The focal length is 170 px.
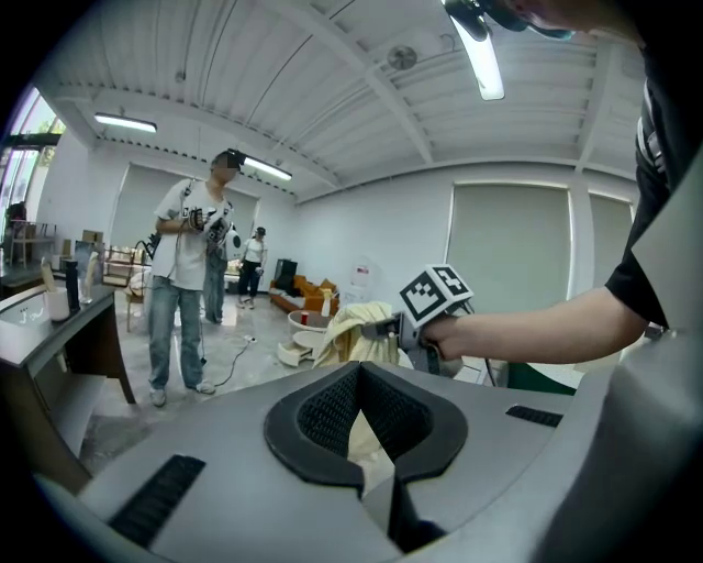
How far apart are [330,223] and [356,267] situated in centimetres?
146.1

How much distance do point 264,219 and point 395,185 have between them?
3260mm

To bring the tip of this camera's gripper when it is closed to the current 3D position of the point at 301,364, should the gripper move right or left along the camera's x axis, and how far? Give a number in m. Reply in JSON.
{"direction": "left", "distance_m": 0.555}

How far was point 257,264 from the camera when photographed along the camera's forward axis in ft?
9.382

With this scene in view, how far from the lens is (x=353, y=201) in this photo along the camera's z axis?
9.758 ft

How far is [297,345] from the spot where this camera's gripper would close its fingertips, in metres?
1.854

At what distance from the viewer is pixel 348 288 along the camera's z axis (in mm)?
2431

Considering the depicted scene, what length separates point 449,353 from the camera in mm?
198

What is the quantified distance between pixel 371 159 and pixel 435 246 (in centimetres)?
170.9

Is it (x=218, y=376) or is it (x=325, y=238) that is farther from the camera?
(x=325, y=238)

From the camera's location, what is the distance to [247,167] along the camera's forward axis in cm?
283.1

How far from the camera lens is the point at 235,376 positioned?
111.1 cm

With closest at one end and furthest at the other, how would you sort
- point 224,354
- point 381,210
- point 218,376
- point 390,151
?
point 218,376
point 224,354
point 390,151
point 381,210

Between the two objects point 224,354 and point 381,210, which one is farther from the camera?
point 381,210

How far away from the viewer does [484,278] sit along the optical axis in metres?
1.668

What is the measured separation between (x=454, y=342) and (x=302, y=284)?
3315 mm

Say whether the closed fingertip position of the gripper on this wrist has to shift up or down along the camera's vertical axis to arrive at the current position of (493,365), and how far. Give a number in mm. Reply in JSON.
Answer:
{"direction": "down", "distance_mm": 864}

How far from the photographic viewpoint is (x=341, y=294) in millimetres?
2894

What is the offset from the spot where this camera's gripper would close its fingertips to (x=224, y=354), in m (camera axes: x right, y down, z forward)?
(-1.292, 0.677, 1.210)

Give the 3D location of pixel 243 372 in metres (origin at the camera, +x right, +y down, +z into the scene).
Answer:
(-0.977, 0.804, 1.194)

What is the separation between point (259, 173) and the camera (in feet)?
10.076

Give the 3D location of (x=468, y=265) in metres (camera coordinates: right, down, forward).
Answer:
(1.385, -0.186, 1.795)

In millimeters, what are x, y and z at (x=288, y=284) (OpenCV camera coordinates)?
(-1354, 70, 3261)

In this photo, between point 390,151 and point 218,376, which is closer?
point 218,376

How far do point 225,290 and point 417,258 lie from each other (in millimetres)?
3944

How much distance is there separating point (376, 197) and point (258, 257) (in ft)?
7.787

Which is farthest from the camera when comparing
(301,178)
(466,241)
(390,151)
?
(301,178)
